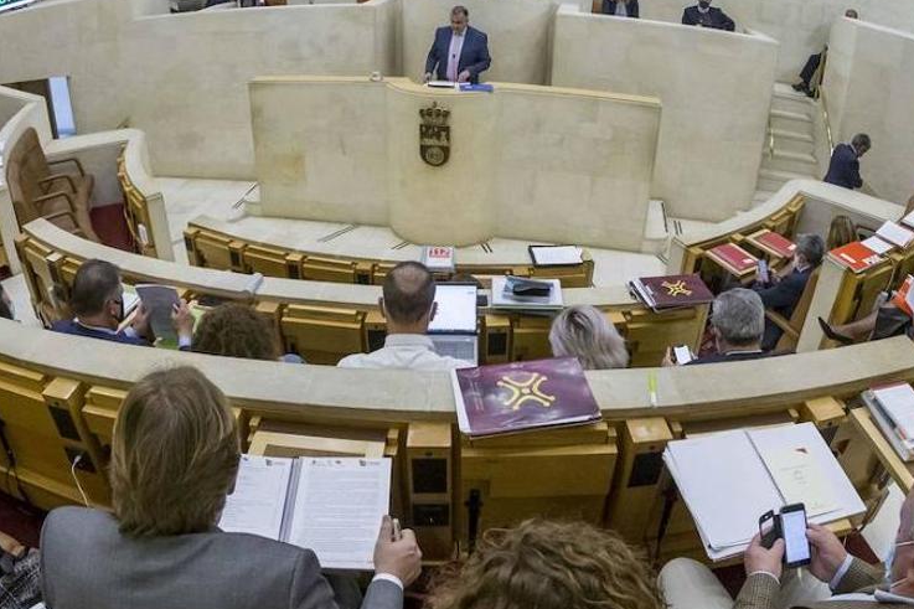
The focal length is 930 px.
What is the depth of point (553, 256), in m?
5.754
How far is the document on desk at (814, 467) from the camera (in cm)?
250.0
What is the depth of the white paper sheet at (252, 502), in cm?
231.8
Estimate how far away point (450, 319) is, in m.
3.719
